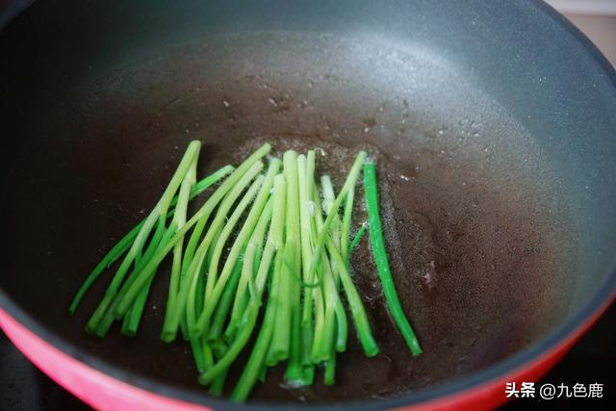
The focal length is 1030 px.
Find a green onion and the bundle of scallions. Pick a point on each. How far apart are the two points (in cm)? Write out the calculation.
Green onion: at (383, 258), depth ≈ 45.1 cm
Bundle of scallions: at (253, 268), depth ≈ 44.7 cm
Offset in the image plane ≈ 5.7 cm
Depth offset = 45.1 - 44.7 = 0.4 cm
Distance = √(offset in the image plane² + depth offset²) = √(5.7² + 0.4²) = 5.7 cm
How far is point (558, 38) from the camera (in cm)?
46.5
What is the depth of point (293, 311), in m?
0.43
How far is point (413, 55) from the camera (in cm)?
52.1
